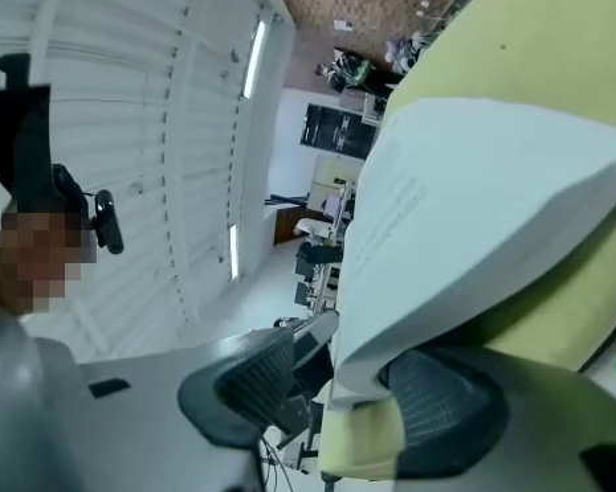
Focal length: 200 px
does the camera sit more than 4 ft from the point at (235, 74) Yes
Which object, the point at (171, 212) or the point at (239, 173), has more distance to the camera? The point at (239, 173)
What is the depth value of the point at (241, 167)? 12.2 ft
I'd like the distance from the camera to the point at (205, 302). 13.2 ft
